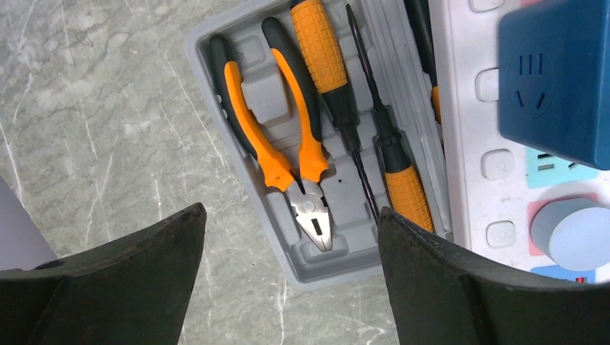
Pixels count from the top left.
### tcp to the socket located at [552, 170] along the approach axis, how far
Approximately 0.9 in

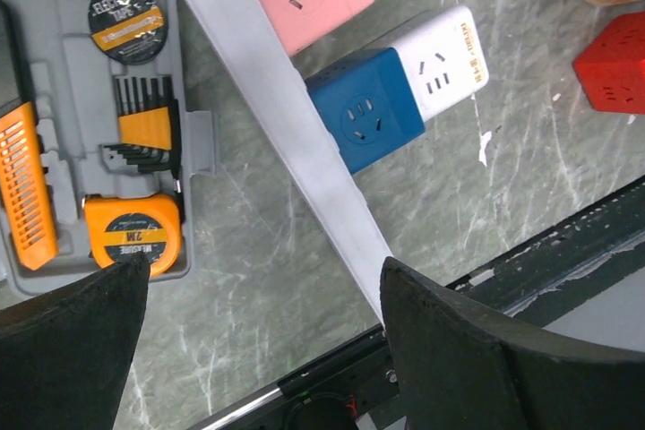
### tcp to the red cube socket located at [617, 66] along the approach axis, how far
Approximately 8.4 in

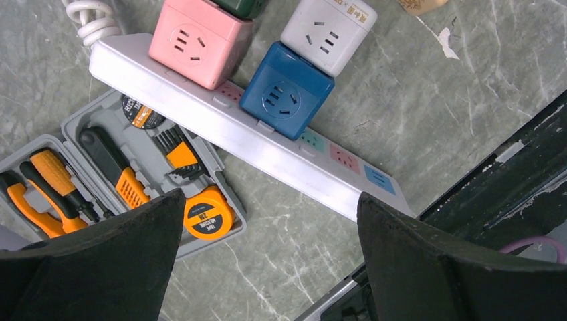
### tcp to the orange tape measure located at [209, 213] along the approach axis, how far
Approximately 3.1 in

